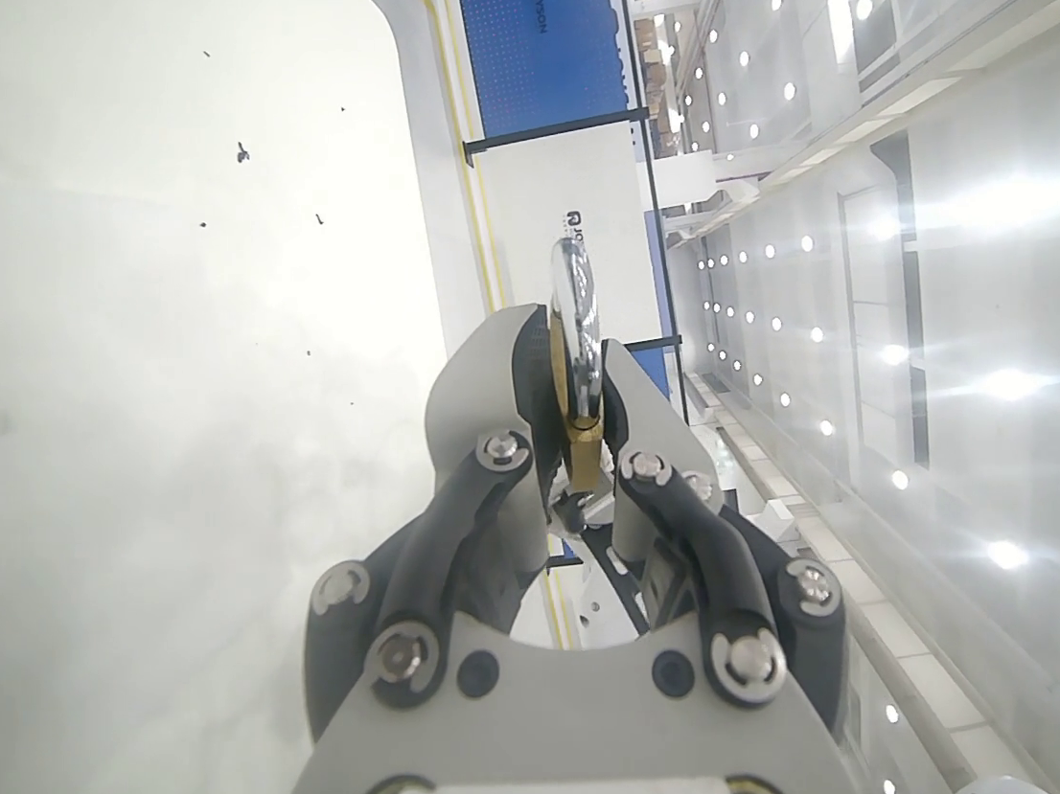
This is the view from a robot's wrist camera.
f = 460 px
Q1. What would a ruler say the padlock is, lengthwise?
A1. ~67 millimeters

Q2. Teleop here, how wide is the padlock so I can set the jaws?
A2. ~12 millimeters

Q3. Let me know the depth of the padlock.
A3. ~112 millimeters

